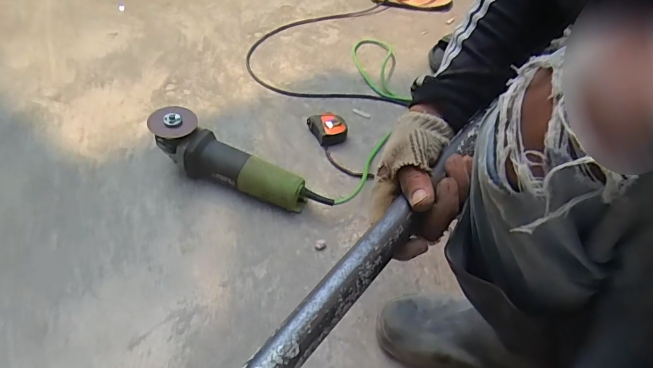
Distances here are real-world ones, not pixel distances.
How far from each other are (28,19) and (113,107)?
1.462 ft

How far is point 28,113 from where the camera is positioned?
0.84 metres

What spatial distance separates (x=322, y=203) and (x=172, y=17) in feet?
2.21

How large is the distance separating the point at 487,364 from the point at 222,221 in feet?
1.45

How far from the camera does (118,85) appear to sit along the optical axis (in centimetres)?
92.4

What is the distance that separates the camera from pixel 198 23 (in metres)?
1.04

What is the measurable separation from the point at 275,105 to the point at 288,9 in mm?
373

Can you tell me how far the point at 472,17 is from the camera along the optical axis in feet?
1.43

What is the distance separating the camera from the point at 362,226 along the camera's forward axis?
730 mm

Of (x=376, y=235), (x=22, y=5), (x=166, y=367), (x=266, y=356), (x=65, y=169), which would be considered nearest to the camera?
(x=266, y=356)

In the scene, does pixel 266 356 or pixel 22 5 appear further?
pixel 22 5

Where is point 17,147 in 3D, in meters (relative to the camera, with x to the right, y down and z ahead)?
(-0.561, -0.066, 0.785)

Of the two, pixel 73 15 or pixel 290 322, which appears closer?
pixel 290 322

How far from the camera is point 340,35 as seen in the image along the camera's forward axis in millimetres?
1083

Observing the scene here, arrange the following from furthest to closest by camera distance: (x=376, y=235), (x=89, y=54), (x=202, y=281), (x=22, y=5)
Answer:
(x=22, y=5), (x=89, y=54), (x=202, y=281), (x=376, y=235)

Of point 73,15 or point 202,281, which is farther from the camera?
point 73,15

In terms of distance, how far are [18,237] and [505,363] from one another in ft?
2.36

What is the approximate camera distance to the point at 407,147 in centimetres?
37.3

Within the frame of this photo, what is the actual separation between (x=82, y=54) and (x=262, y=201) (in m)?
0.59

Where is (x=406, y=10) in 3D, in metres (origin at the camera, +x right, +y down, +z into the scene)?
(0.218, -0.475, 1.183)

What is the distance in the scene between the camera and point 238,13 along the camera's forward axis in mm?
1095

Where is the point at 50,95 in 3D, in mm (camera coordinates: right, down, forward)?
(-570, -184, 893)

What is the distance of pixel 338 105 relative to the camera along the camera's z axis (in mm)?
926
